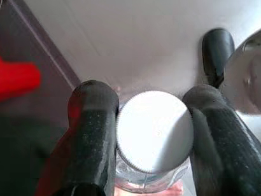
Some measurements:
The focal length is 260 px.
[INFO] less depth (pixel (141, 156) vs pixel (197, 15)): pixel (141, 156)
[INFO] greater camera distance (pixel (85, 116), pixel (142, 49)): pixel (142, 49)
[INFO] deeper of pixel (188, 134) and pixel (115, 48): pixel (115, 48)
